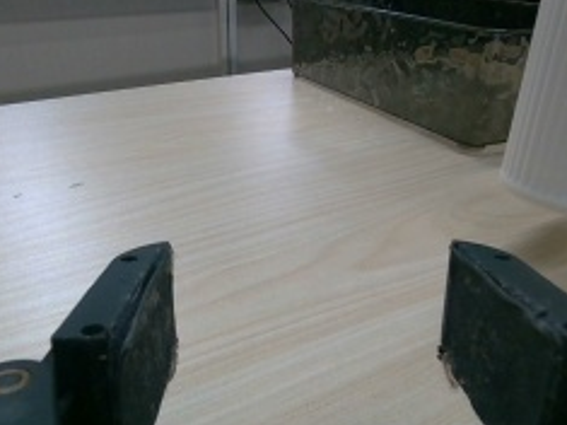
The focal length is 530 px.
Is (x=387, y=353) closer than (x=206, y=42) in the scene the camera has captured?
Yes

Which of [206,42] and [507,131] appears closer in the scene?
[507,131]

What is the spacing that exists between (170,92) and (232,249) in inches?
11.01

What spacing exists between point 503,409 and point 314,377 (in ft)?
0.349

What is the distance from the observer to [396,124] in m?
0.420

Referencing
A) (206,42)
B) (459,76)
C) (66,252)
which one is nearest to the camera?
(66,252)

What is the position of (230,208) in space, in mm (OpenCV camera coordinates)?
(-30, -2, 290)

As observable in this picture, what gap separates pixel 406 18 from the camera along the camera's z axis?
0.391 m

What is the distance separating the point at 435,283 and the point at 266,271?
7.6 centimetres

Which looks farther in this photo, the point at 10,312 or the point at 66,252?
the point at 66,252

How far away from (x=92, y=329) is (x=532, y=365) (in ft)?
0.201

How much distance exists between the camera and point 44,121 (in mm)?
413

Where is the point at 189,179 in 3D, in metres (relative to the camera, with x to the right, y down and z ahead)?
(-0.058, -0.020, 0.323)

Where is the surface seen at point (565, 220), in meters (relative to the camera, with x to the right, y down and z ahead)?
(0.153, 0.005, 0.287)

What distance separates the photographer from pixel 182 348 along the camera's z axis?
19.2cm

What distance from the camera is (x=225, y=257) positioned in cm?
24.8

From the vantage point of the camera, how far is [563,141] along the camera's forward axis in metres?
0.226

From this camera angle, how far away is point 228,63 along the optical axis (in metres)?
1.739

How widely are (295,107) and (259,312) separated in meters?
0.279

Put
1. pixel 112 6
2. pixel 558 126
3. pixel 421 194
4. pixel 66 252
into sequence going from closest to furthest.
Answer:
pixel 558 126 → pixel 66 252 → pixel 421 194 → pixel 112 6

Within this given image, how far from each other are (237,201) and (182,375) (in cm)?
13.4

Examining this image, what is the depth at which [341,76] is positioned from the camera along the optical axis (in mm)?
480

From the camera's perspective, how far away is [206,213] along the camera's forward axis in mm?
286
